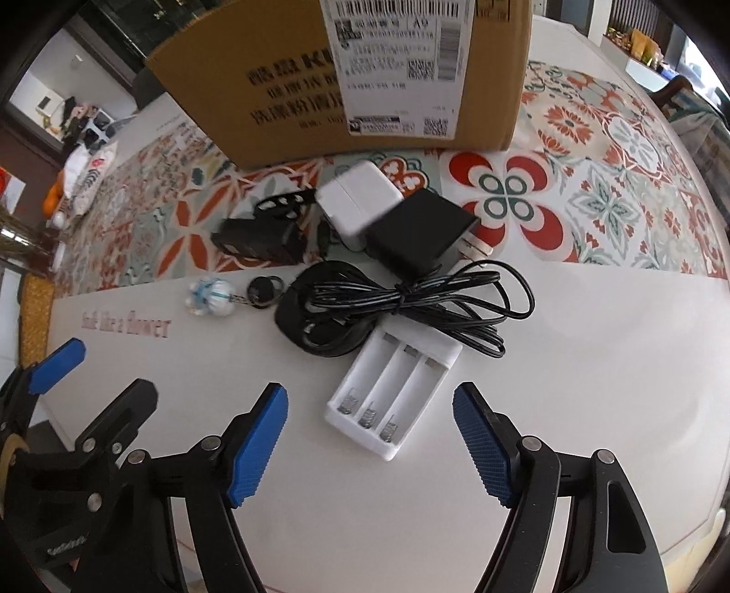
What width must the gripper clear to close on the black adapter at pixel (416, 235)? A rough figure will do. Write numbers in words. Two inches.
Depth to the black adapter at pixel (416, 235), please. A rough figure will do. Write numbers in words. Six inches.
Range to the white USB battery charger at pixel (358, 196)? A rough figure will do. Write numbers in words. Six inches.
